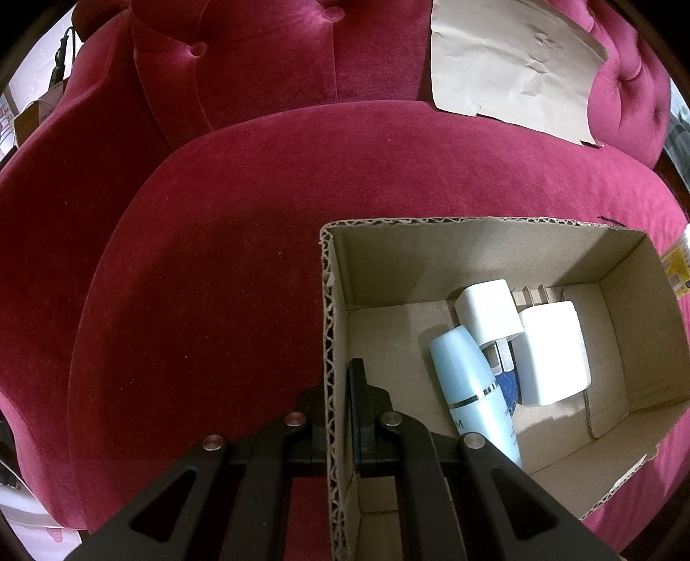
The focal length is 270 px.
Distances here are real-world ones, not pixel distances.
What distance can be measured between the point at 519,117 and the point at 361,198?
0.276 m

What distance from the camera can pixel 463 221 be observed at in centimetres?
8.7

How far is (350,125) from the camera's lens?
237 mm

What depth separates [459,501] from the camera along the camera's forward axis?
0.055m

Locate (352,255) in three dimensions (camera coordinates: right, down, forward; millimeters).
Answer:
(5, -17, 103)

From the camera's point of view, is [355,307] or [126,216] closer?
[355,307]

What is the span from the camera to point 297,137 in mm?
236

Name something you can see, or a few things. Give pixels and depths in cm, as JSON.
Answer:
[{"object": "light blue bottle", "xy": [466, 376], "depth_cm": 10.5}, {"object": "open cardboard box", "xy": [431, 259], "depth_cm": 10.7}]

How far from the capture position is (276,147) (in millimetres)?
232

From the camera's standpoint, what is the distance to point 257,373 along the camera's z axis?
0.136 meters

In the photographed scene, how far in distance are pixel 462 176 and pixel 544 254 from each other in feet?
0.381

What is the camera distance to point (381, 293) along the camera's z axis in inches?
5.12

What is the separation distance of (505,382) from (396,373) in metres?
0.058

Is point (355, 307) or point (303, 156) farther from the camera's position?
point (303, 156)

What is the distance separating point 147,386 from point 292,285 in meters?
0.124

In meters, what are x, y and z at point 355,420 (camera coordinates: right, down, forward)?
(0.005, 0.040, 0.079)

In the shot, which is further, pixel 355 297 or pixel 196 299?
pixel 196 299

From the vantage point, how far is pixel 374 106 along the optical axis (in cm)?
25.6
